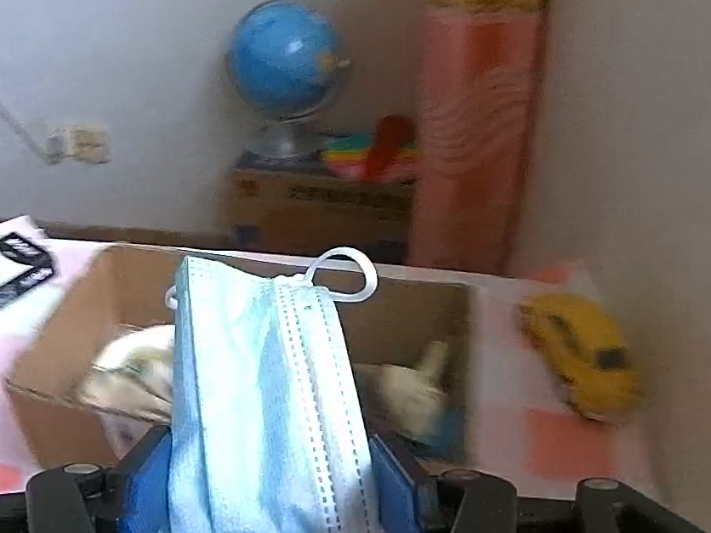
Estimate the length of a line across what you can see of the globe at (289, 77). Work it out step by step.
Real size ≈ 19.9 cm
Edges: (239, 92), (348, 61)
Size in the image = √((348 - 239)² + (92 - 61)²) = 113 px
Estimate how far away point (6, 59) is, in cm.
130.7
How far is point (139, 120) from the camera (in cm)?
134.3
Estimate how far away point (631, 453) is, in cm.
33.3
